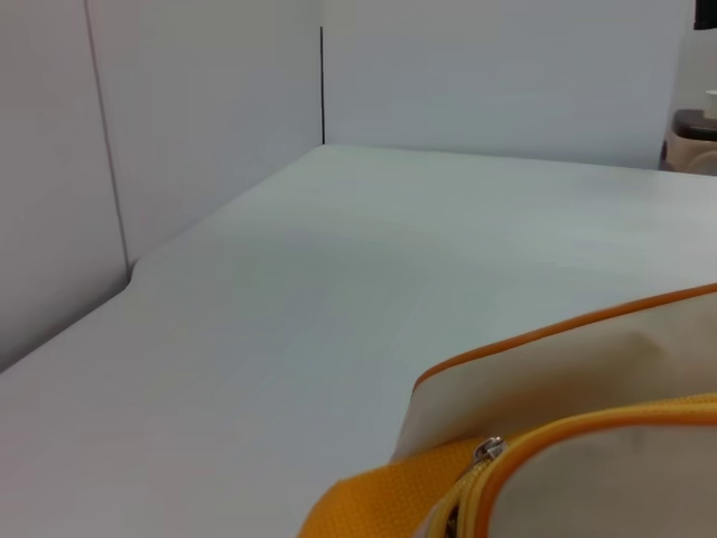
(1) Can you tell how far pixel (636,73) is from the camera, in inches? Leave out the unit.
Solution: 29.3
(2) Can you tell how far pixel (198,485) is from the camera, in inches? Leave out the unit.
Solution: 12.8
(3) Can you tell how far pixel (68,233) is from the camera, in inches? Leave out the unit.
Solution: 19.0
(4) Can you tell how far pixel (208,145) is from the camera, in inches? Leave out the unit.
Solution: 25.3
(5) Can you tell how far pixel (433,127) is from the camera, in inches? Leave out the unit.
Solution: 33.2
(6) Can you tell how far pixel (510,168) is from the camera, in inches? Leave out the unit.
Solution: 30.6
